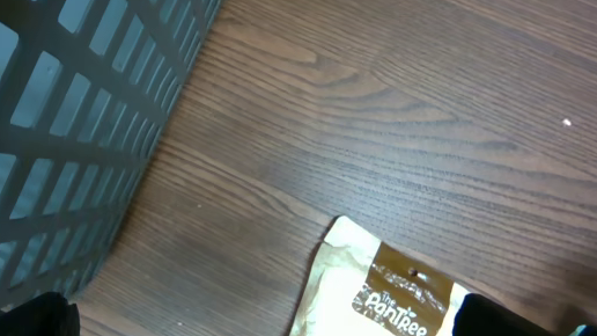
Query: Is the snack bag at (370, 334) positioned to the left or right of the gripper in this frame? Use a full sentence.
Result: To bring the tool in line with the snack bag at (370, 334), nudge it right.
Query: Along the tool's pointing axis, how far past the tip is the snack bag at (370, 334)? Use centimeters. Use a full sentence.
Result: Along the tool axis, the snack bag at (370, 334) sits beyond the tool tip by 14.7 centimeters.
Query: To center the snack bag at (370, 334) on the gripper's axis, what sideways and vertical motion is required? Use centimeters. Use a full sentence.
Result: The alignment correction needed for the snack bag at (370, 334) in the tool frame is 9.5 centimeters to the right and 17.0 centimeters down.
